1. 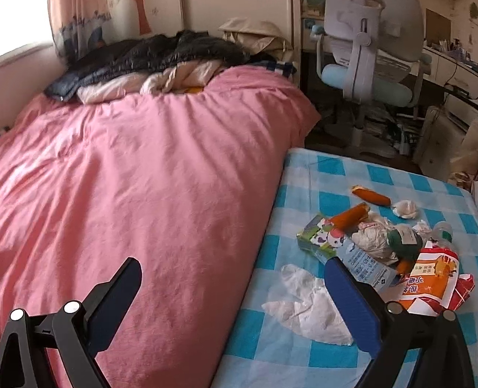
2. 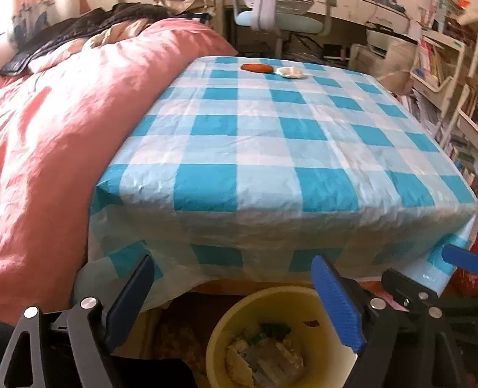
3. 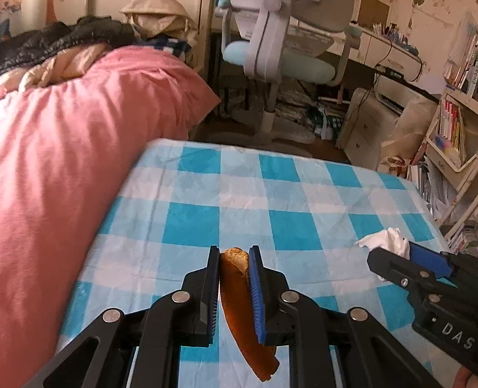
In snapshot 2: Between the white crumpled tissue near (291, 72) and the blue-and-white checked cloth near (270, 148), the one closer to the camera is the blue-and-white checked cloth.
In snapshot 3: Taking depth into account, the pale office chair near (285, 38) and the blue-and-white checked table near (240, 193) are 46.4 centimetres apart.
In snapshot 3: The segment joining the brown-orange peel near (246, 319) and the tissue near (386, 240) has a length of 11.4 centimetres.
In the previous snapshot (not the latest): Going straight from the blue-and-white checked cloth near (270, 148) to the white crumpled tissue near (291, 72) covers 28.5 centimetres.
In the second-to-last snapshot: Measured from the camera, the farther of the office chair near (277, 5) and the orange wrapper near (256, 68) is the office chair.
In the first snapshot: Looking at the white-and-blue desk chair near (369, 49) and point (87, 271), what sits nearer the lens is point (87, 271).
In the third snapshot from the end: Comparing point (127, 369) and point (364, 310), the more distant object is point (127, 369).
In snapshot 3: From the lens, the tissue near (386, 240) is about 13.8 centimetres away.
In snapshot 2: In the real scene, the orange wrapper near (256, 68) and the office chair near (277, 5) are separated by 56.7 centimetres, point to point.
